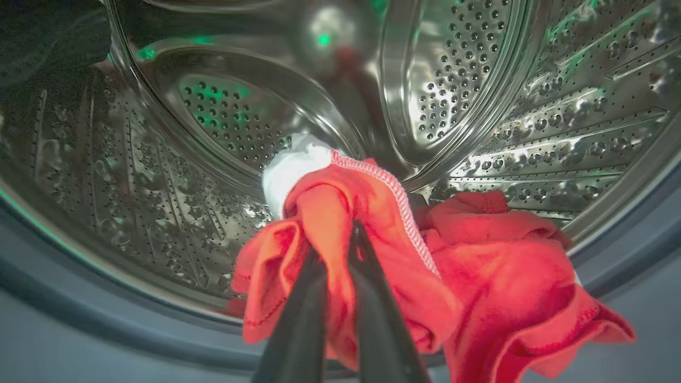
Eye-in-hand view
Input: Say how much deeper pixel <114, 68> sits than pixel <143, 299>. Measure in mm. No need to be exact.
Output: ~82 mm
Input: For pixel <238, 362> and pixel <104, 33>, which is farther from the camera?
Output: pixel <104, 33>
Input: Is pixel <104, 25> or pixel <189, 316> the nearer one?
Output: pixel <189, 316>
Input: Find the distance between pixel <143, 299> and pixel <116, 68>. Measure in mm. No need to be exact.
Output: ~223 mm
